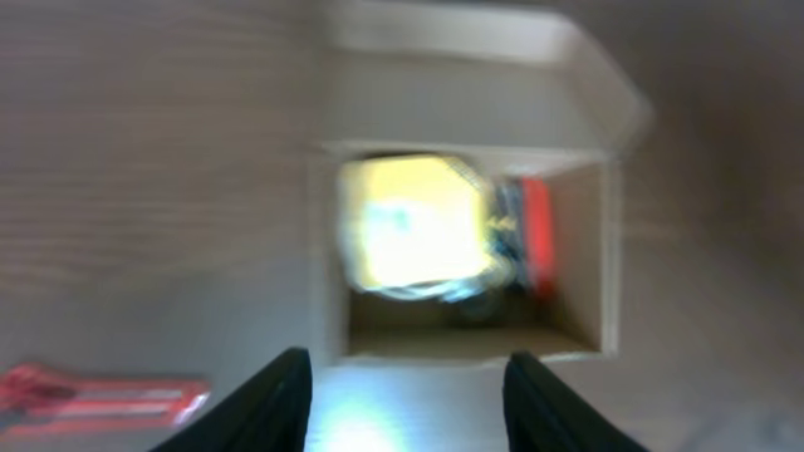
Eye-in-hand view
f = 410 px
<question>what depth is the red box cutter at
(in cm)</question>
<answer>About 32.3 centimetres.</answer>
<question>Teleop question: on the wrist feed, do I drive up or down to aim at the red box cutter?</question>
<answer>Down, in the image.</answer>
<question>is the gripper right of the red box cutter</question>
<answer>yes</answer>
